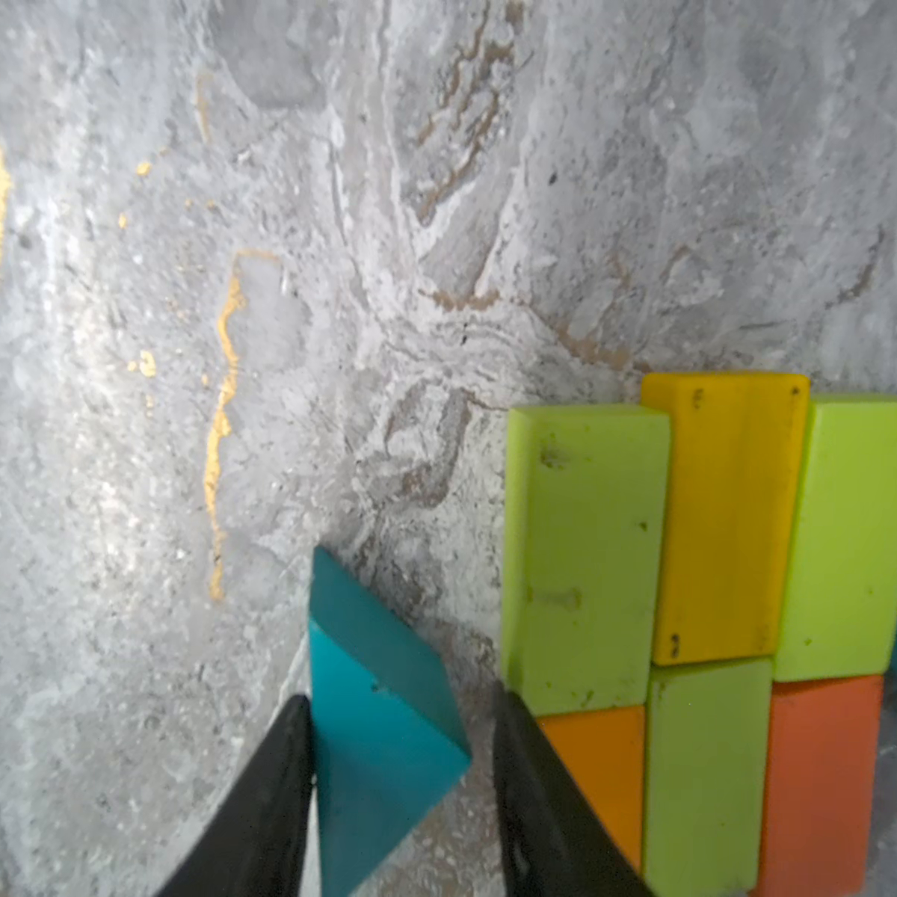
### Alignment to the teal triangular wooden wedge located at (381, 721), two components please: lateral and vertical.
Slide 5 millimeters to the left and 9 millimeters up.

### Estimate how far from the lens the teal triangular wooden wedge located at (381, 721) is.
Looks like 86 millimeters.

